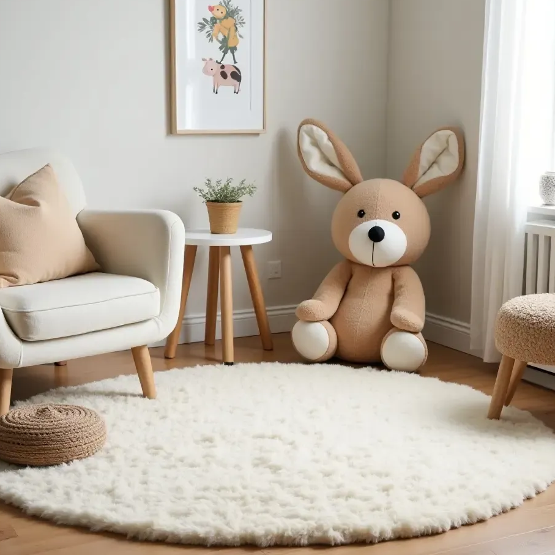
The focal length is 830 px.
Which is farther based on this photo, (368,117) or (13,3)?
(368,117)

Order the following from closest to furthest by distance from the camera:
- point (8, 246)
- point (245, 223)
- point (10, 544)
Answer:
point (10, 544) < point (8, 246) < point (245, 223)

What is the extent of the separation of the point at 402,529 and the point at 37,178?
6.00ft

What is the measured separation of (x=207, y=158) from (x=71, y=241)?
1.02 m

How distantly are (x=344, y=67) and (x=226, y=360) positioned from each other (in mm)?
1589

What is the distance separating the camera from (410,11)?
3.96 meters

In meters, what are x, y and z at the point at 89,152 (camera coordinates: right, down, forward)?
(-0.80, -0.53, 3.52)

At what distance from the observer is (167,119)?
3.66 m

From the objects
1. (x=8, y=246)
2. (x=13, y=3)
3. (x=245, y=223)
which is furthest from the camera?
(x=245, y=223)

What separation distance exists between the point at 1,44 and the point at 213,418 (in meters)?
1.75

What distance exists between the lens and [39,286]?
2716 mm

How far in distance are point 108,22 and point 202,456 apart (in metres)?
1.98

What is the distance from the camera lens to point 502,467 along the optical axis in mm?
2324

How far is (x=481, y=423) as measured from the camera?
2679 mm

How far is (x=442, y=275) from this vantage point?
3898mm

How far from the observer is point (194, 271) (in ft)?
12.6

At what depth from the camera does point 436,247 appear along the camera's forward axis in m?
3.92

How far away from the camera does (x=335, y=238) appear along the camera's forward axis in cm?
363

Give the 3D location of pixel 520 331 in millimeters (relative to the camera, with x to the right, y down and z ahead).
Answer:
(748, 166, 2578)

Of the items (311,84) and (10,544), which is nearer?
(10,544)

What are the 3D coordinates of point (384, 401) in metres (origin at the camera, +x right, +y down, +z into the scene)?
(0.37, 0.43, 2.90)

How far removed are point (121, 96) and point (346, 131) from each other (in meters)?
1.15

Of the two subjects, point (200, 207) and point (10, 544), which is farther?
point (200, 207)
